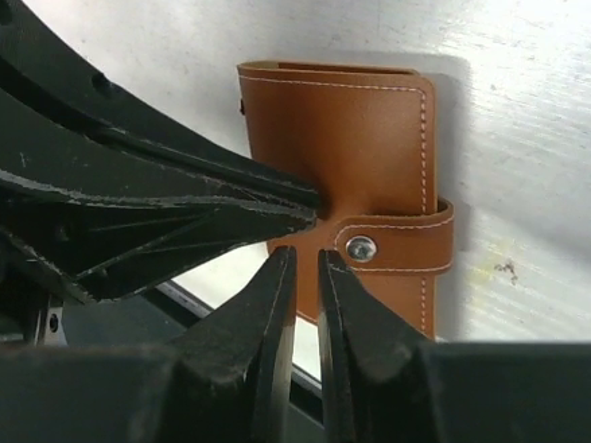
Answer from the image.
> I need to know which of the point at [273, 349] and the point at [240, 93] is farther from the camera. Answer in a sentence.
That would be the point at [240, 93].
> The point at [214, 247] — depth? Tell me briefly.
Roughly 187 mm from the viewpoint.
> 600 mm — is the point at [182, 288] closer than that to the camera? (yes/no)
Yes.
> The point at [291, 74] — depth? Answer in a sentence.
I'd say 173 mm.
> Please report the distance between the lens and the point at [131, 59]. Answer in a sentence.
It's about 254 mm away.
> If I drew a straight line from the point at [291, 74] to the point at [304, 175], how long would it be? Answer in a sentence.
I get 36 mm.
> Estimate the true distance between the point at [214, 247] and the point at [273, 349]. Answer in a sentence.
I get 105 mm.
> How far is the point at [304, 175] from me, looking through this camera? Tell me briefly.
Maybe 189 mm.
